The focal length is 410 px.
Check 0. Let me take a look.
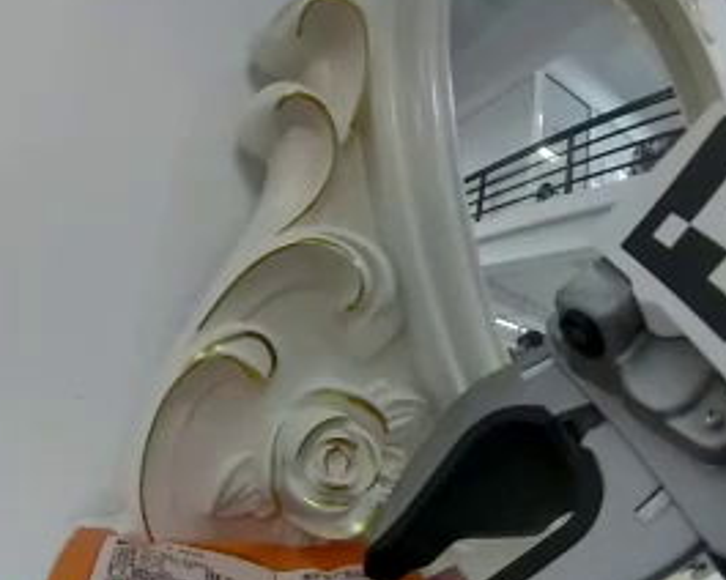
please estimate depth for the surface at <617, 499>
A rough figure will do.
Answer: Measured from the camera, the surface at <617, 499> is 10 centimetres away.
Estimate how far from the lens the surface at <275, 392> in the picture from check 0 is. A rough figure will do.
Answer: Relative to the camera, the surface at <275, 392> in the picture from check 0 sits at a depth of 17 centimetres.
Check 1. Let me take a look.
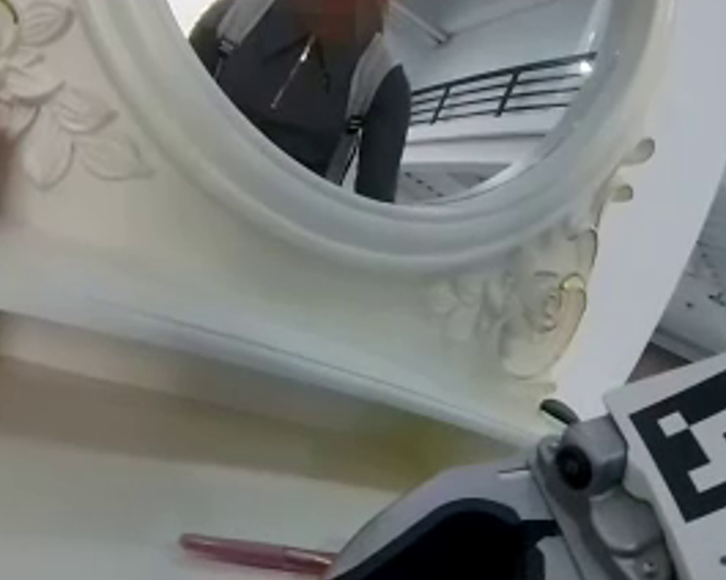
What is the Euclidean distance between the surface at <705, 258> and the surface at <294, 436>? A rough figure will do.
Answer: The direct distance between the surface at <705, 258> and the surface at <294, 436> works out to 430 centimetres.
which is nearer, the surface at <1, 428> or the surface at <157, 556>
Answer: Of the two, the surface at <1, 428> and the surface at <157, 556>, the one nearest the camera is the surface at <157, 556>.
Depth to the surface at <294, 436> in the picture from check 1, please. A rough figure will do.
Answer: The z-distance from the camera to the surface at <294, 436> in the picture from check 1 is 31 centimetres.
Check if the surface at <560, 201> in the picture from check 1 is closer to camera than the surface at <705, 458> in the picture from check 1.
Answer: no
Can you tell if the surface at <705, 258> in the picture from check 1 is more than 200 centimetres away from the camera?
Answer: yes
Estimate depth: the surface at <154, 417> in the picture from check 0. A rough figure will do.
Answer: By my estimate, the surface at <154, 417> in the picture from check 0 is 15 centimetres from the camera.
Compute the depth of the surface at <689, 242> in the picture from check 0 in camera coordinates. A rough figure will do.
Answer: The surface at <689, 242> in the picture from check 0 appears at a camera distance of 10 centimetres.
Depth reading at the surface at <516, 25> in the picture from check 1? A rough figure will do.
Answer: The surface at <516, 25> in the picture from check 1 appears at a camera distance of 440 centimetres.
